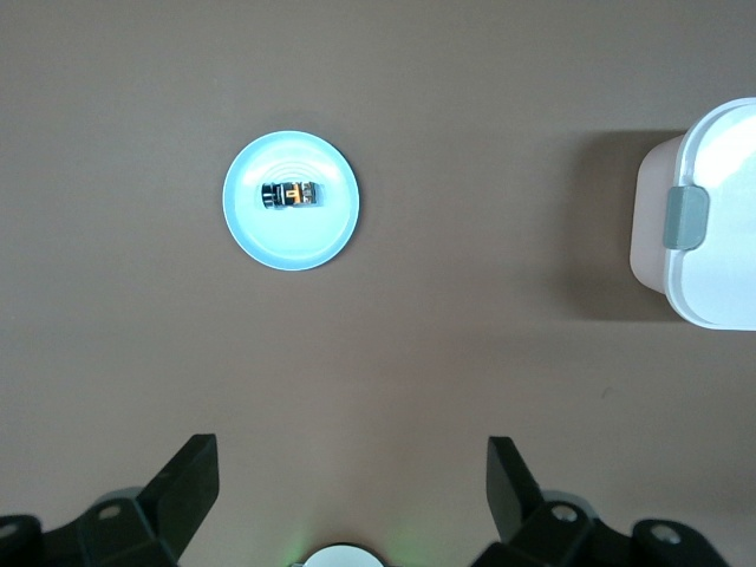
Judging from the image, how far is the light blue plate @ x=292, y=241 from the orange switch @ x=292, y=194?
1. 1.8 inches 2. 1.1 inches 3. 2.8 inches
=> 3.
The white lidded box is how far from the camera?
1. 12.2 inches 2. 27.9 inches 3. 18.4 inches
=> 3.
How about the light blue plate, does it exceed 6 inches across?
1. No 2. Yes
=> 2.
